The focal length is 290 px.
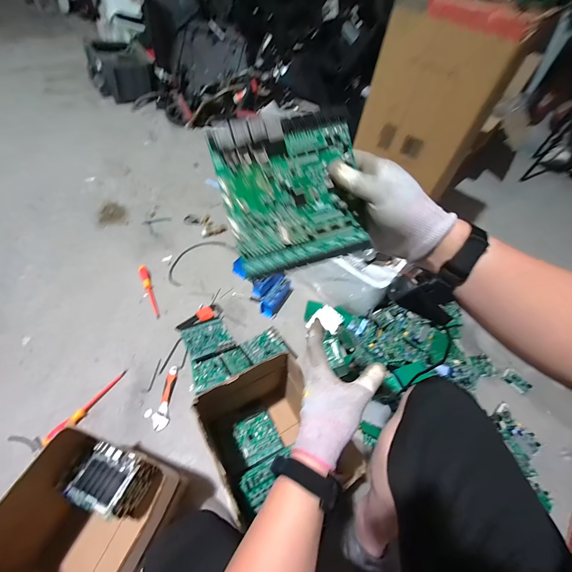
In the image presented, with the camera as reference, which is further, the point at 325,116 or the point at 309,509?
the point at 325,116

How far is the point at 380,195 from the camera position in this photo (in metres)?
0.295

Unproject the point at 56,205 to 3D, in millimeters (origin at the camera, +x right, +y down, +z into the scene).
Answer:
(-1121, -394, 1402)

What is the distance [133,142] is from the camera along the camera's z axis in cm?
176.3

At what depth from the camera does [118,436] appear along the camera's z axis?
82.1cm

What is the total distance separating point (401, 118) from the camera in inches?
39.91

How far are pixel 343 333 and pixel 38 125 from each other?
216.2 cm

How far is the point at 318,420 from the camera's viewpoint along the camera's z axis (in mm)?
332

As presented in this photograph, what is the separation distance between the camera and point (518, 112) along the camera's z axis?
145.1 centimetres

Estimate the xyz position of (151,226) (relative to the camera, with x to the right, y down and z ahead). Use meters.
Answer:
(-0.636, -0.283, 1.359)

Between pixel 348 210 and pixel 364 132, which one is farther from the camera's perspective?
pixel 364 132

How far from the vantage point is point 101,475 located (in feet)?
2.094

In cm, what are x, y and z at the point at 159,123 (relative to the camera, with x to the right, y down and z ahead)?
(-83.2, -107.2, 188.8)

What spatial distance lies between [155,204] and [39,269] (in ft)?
1.848

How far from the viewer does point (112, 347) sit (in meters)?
0.979

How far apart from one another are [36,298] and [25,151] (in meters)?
1.053

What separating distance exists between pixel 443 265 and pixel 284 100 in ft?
5.872

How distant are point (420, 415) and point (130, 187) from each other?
1.679 metres

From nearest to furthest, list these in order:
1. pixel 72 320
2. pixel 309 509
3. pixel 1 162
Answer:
pixel 309 509
pixel 72 320
pixel 1 162

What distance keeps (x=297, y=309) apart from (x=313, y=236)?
2.726ft

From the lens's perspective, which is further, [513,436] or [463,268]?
[513,436]

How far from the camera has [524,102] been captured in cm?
176.4

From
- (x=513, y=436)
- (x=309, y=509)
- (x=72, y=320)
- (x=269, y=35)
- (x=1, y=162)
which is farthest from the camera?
(x=269, y=35)
